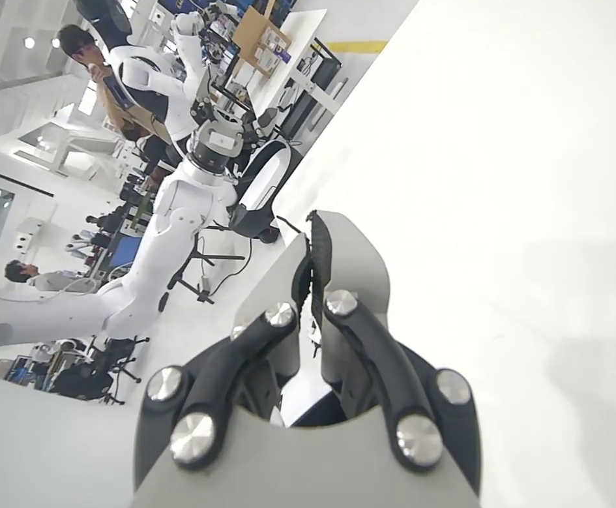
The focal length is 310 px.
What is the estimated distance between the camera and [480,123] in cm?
33.7

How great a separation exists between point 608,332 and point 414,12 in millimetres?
633

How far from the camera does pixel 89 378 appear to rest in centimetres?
363.7

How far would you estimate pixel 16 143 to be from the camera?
178.01 inches

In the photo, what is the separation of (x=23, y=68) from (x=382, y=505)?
689.6cm

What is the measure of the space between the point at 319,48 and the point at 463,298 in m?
2.720

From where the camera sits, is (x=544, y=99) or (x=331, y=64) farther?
(x=331, y=64)

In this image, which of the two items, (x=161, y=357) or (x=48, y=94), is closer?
(x=161, y=357)

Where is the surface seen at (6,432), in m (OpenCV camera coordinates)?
(-0.325, 0.192, 0.333)

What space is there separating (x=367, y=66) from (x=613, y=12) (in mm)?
1958

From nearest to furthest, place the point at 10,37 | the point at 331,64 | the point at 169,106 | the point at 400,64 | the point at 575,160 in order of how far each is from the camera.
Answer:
the point at 575,160 < the point at 400,64 < the point at 169,106 < the point at 331,64 < the point at 10,37

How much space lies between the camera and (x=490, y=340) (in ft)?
0.833

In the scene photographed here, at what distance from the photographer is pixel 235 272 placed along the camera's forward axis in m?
2.488

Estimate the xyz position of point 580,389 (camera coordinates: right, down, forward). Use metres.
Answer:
(0.188, 0.093, 0.202)

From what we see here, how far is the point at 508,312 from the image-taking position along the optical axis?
0.251m

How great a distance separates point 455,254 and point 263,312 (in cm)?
27.6

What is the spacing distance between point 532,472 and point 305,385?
2.328ft

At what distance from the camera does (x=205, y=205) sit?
1.753 ft

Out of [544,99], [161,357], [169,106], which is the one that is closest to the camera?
[544,99]

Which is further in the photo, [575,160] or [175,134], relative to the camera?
[175,134]

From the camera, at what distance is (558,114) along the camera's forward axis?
27.1cm

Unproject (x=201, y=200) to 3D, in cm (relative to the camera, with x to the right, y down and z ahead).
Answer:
(-18.8, -10.0, 52.8)

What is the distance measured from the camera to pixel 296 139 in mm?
2506
